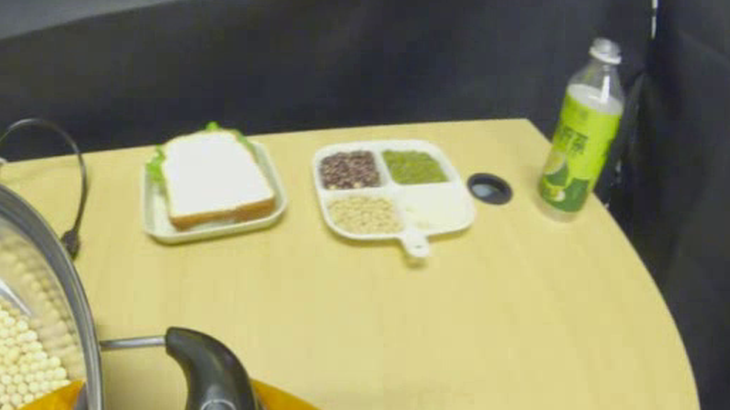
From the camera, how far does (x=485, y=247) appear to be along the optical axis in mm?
460

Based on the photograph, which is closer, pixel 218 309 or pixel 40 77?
pixel 218 309

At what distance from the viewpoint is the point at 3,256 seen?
0.168 m

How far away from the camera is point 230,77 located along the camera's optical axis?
631 millimetres

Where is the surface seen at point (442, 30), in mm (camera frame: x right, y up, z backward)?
(152, 310, -701)

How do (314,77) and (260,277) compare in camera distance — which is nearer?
(260,277)

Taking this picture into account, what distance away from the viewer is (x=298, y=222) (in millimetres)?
465

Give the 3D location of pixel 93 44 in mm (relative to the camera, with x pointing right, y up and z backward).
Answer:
(-354, 264, -518)

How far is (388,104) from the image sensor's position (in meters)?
0.759

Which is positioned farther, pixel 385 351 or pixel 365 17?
pixel 365 17

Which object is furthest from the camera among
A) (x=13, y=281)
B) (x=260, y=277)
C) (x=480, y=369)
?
(x=260, y=277)

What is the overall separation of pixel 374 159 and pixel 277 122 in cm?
24.0

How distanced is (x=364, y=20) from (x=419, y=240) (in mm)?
405

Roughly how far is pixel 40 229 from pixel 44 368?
0.265 ft

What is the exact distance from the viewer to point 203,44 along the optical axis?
585 millimetres

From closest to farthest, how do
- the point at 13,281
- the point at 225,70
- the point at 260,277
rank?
the point at 13,281
the point at 260,277
the point at 225,70

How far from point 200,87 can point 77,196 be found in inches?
10.52

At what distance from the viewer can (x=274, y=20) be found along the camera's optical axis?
0.601 meters

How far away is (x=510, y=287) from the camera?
1.387 ft

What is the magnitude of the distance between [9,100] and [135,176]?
275mm

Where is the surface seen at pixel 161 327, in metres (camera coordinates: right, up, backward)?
(-0.165, -0.119, -0.345)

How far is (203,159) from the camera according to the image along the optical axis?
18.63 inches

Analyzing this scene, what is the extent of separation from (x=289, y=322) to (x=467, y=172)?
30.9cm
